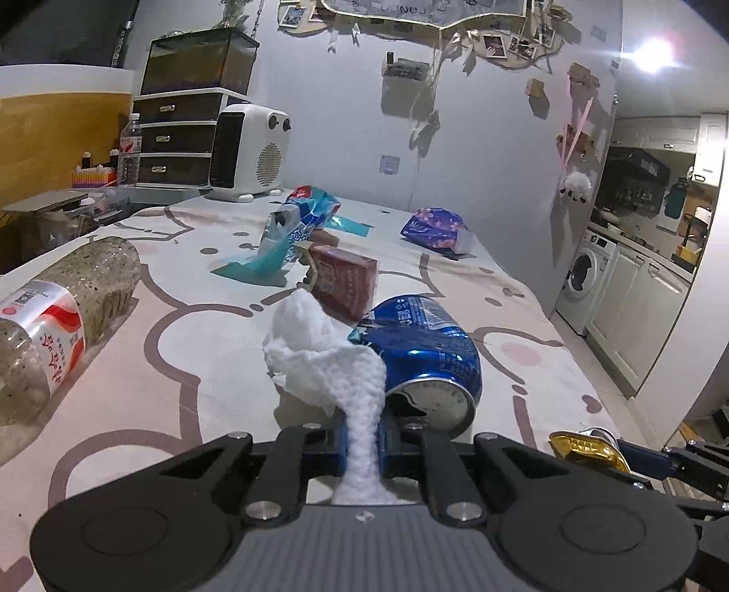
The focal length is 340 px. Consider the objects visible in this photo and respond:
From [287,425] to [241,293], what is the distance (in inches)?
6.90

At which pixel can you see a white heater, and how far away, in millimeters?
(248, 152), 654 millimeters

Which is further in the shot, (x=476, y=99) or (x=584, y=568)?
(x=476, y=99)

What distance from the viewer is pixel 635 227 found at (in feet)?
7.442

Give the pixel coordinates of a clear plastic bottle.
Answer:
[54,318]

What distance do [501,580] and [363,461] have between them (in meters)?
0.060

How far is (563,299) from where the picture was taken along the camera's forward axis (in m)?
2.723

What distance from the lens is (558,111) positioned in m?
0.754

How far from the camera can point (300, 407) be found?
0.203m

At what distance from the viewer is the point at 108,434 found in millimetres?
143

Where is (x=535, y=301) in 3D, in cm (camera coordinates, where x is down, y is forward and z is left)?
(-4.7, 46.3, -25.7)

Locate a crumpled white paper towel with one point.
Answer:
(328, 359)

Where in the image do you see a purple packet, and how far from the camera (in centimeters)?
[437, 230], 60.2 centimeters

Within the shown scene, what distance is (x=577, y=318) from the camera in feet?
8.126

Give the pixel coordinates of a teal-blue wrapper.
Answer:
[291,232]

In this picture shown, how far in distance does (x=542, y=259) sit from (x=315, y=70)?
949 millimetres

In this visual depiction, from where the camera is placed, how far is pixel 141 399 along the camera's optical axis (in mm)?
173

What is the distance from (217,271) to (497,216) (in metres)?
0.892

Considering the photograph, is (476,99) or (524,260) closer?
(476,99)

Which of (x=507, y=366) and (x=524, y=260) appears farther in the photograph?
(x=524, y=260)

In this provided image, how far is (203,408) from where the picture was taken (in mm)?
182

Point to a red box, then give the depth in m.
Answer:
(346,280), 0.310 m

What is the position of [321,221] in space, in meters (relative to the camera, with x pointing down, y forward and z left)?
(-0.155, 0.453, 0.059)
